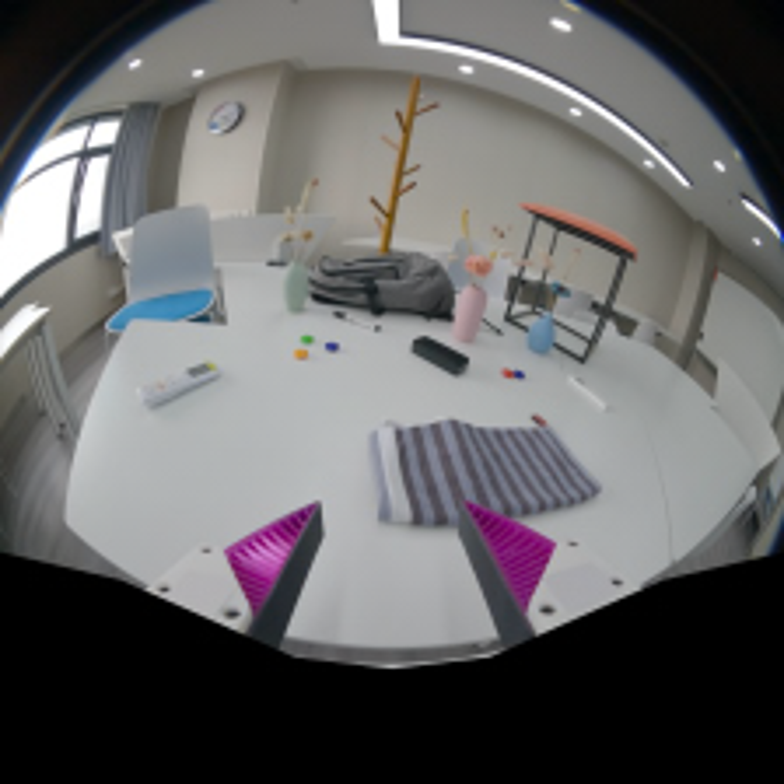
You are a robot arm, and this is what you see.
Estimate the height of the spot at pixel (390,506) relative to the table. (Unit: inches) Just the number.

0.8

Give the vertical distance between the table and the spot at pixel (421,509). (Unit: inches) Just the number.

0.7

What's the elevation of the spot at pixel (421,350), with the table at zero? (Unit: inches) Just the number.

0.7

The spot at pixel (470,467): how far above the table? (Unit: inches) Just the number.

0.8

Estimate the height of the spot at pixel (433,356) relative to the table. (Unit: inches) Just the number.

0.7

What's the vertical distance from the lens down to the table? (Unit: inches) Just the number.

12.3

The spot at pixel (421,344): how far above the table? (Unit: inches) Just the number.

1.2

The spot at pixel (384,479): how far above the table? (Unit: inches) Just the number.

0.7

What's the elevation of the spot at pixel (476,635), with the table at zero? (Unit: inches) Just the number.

0.0

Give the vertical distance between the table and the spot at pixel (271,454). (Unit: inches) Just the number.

0.0

